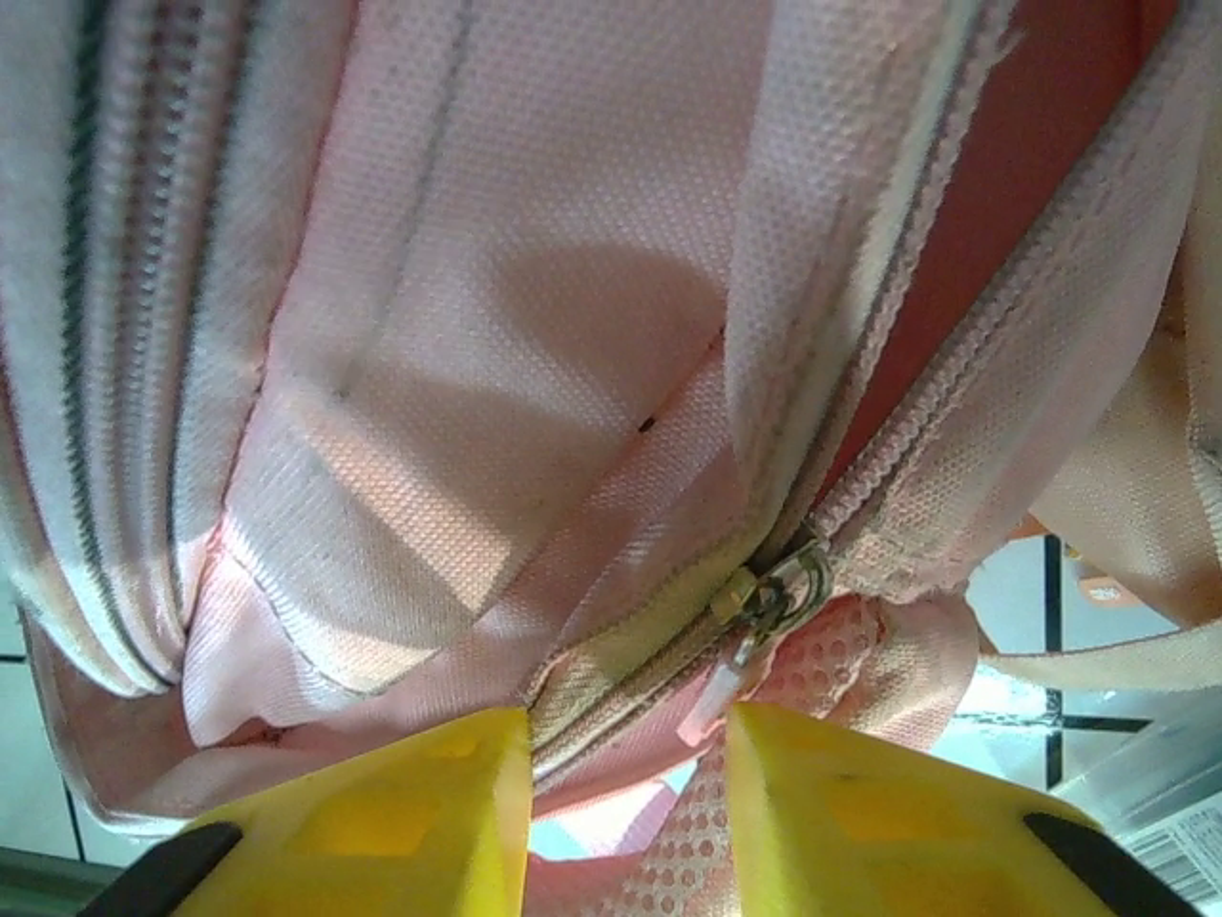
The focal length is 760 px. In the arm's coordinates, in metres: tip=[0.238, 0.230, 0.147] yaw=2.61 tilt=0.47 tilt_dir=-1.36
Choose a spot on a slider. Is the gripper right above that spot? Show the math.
Slider: pixel (774, 597)
Going straight down, the gripper lands at: (638, 728)
Error right in the image ≈ 0.017 m
Error up in the image ≈ 0.019 m
Image right, in the arm's axes = (cos(yaw), sin(yaw)) = (cos(2.61), sin(2.61)) = (-0.862, 0.507)
Image up, in the arm's axes = (-sin(yaw), cos(yaw)) = (-0.507, -0.862)
Move = error right × image right + error up × image up = 0.017 × (-0.862, 0.507) + 0.019 × (-0.507, -0.862) = (-0.024, -0.008) m
New position = tip + move = (0.238, 0.230) + (-0.024, -0.008) = (0.214, 0.222) m
Distance to move = √((-0.024)² + (-0.008)²) = 0.025 m
Lined up (within 0.02 m)? 0.025 ≥ 0.02, so no
